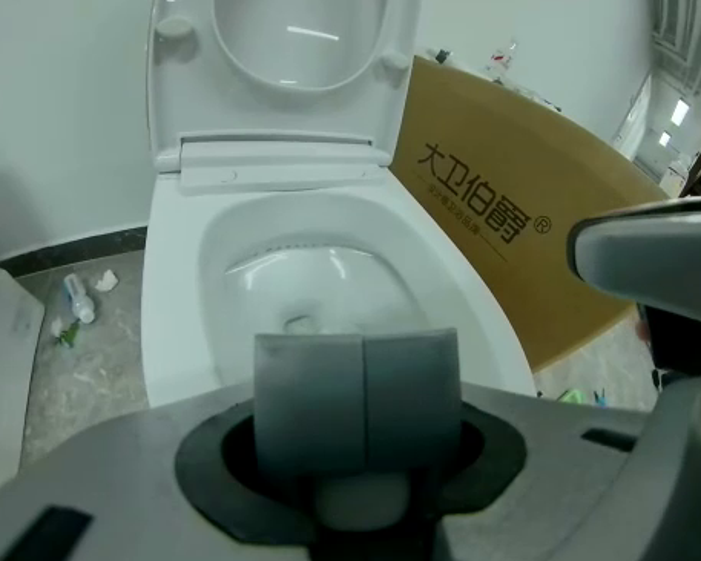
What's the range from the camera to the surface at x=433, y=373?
About 72 millimeters from the camera.
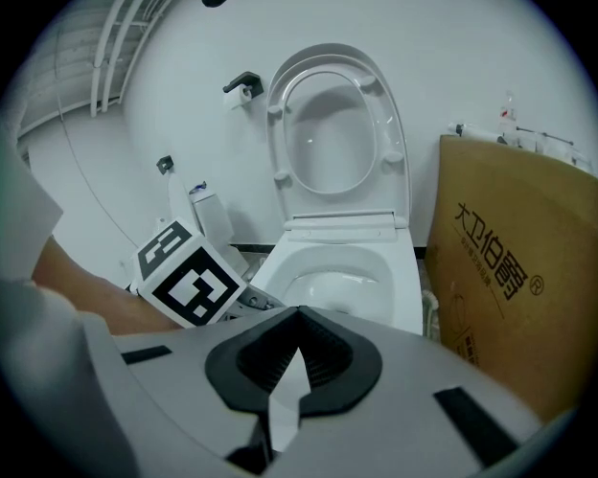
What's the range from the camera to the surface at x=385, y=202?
About 340 millimeters from the camera.
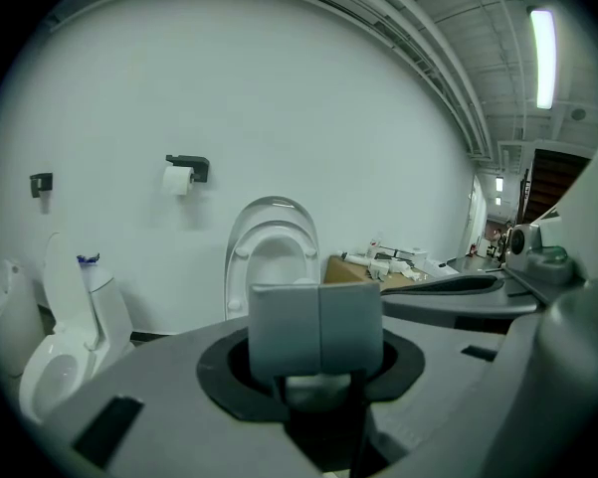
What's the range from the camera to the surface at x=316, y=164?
About 780 millimeters from the camera.
